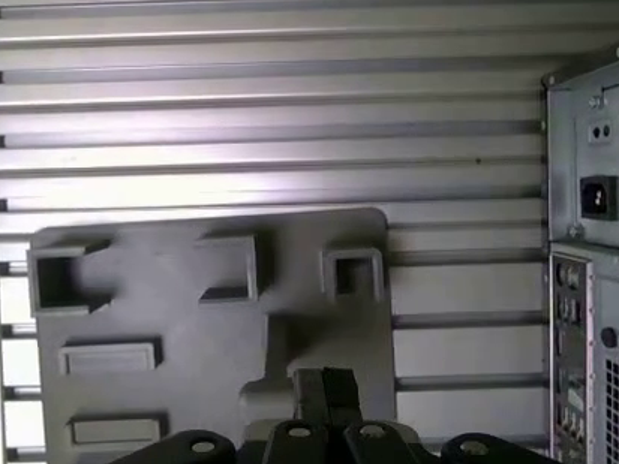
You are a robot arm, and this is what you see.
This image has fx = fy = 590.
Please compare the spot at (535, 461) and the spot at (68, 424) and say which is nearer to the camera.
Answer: The spot at (535, 461)
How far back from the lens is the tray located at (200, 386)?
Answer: 0.361 metres
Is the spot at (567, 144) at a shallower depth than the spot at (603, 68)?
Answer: No
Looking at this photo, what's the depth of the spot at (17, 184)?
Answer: 0.357 metres
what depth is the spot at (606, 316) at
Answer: 0.305 metres
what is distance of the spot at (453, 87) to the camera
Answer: 0.362 metres
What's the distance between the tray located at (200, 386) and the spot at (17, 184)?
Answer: 0.169 metres
